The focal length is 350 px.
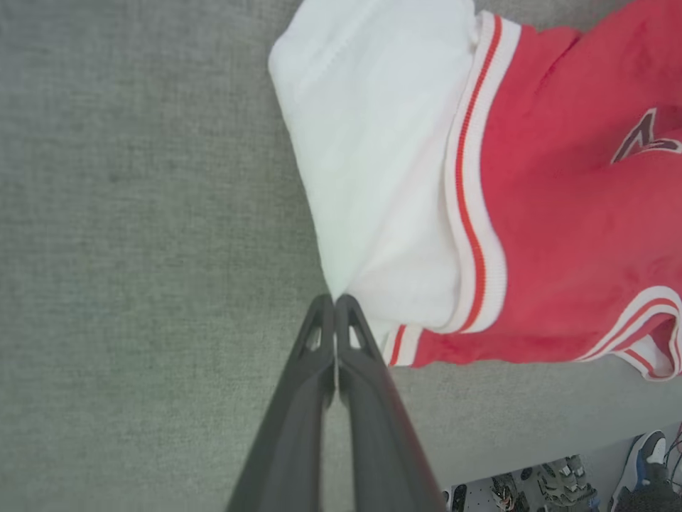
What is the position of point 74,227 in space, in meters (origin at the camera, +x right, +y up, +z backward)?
(-0.081, 0.009, -0.105)

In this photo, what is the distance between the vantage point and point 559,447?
22.4 centimetres

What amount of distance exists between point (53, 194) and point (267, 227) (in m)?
0.064

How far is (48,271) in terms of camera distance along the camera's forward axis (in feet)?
0.344

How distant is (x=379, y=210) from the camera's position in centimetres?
11.6

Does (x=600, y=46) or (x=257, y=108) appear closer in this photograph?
(x=257, y=108)

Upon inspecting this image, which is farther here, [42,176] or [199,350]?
[199,350]

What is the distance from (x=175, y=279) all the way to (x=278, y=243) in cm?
3.7

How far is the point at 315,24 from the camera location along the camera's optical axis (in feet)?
0.358

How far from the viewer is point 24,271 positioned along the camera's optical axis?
0.103 m

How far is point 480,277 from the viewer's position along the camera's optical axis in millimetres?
124

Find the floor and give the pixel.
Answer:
(619, 456)

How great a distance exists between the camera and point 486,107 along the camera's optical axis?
12.6 cm

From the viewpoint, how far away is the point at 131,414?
123mm

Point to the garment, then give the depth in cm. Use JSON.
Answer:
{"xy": [562, 235], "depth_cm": 13.3}

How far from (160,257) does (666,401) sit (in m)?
0.366

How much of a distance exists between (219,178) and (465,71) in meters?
0.091

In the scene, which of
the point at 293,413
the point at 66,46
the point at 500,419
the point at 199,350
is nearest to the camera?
the point at 293,413

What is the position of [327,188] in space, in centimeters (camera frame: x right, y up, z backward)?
(-0.4, 2.2, -11.5)
